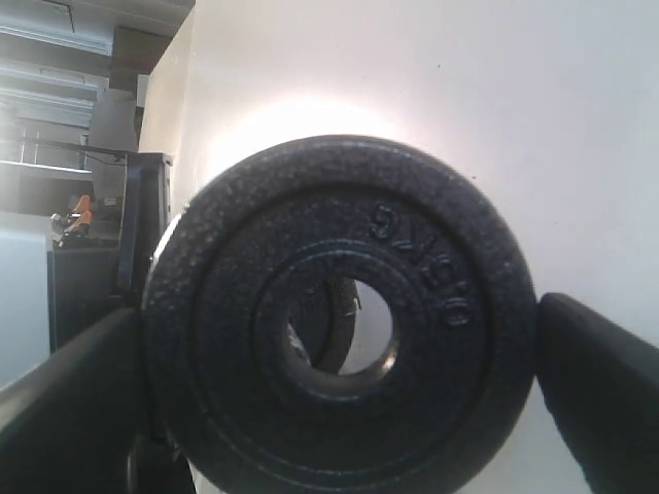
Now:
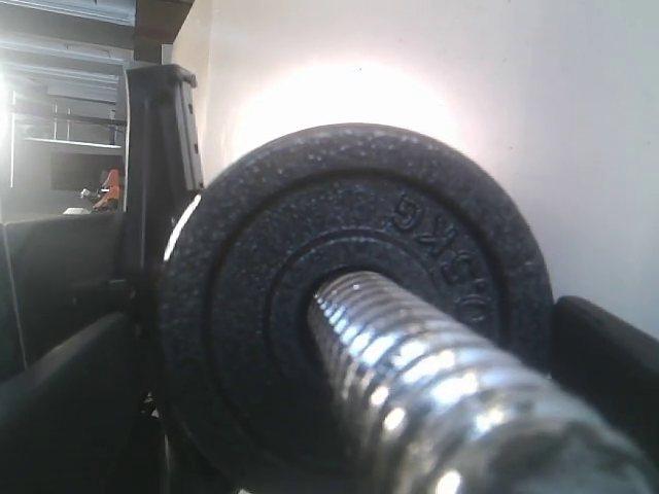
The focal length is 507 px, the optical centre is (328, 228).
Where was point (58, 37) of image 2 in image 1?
[33, 62]
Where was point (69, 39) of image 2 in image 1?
[44, 64]
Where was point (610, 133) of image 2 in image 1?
hidden
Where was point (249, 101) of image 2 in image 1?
[220, 136]
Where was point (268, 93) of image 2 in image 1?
[237, 130]
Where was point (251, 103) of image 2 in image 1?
[222, 138]
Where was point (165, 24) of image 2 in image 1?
[142, 55]
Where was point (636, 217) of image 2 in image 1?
hidden
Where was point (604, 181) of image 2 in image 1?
hidden
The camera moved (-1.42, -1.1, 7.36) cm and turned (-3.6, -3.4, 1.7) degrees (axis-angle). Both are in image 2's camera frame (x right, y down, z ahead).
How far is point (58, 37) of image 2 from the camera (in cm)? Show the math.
In image 1: (33, 62)
Lens distortion: small
Corrected for the turn = (33, 62) rotated by (3.6, 3.4, -1.7) degrees = (61, 40)
Disparity in x = 61 - 58 = 3 px, too small to triangulate
Depth ≈ 349.4 cm
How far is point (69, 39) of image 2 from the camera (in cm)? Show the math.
In image 1: (44, 64)
Lens distortion: small
Corrected for the turn = (44, 64) rotated by (3.6, 3.4, -1.7) degrees = (72, 42)
Disparity in x = 72 - 69 = 3 px, too small to triangulate
Depth ≈ 351.5 cm
